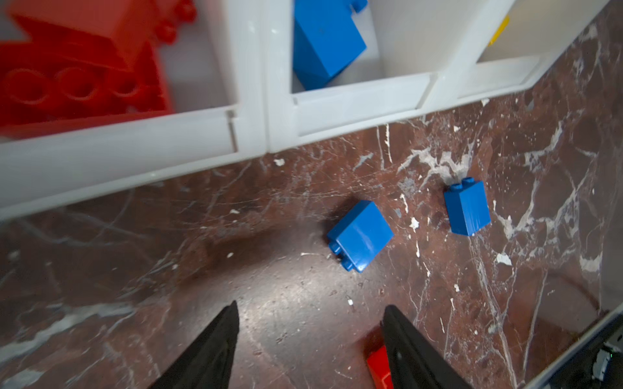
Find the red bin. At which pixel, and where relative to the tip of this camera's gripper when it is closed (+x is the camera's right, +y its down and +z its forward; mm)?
(118, 160), offset (-76, -63, -8)

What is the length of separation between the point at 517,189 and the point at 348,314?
23.1 centimetres

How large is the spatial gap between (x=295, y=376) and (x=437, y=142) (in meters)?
0.21

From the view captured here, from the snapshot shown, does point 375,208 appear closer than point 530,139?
Yes

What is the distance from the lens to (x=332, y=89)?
0.11 m

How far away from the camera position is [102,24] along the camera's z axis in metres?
0.08

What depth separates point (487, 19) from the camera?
0.362 ft

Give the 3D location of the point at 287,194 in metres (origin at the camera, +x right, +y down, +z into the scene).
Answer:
(-0.015, 0.001, 0.150)

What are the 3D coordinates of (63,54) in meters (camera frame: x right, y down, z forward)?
(-0.096, -0.051, 0.085)

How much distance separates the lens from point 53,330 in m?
0.11

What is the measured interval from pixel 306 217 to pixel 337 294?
0.199 ft

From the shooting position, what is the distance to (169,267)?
0.416ft

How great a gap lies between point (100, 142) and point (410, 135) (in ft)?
0.64

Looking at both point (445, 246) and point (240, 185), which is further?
point (445, 246)

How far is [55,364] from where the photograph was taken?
111 millimetres

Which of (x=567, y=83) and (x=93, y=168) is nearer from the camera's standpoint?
(x=93, y=168)

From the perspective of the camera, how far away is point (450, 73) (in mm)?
131

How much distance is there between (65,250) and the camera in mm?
111
